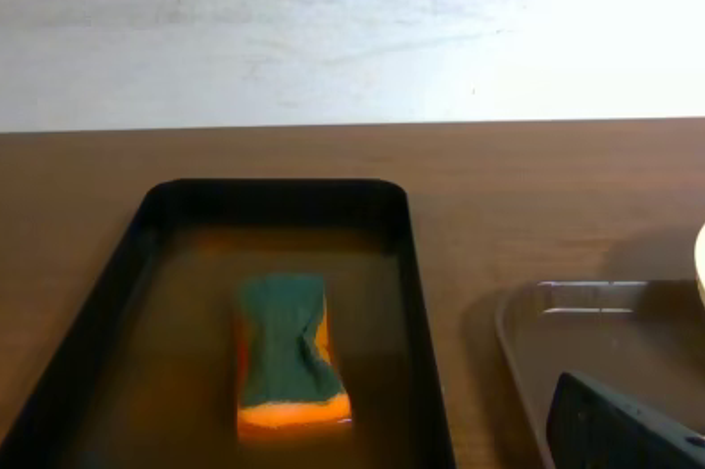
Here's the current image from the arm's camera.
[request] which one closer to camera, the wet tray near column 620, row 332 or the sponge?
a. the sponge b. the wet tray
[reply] a
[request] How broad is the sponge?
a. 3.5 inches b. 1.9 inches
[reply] b
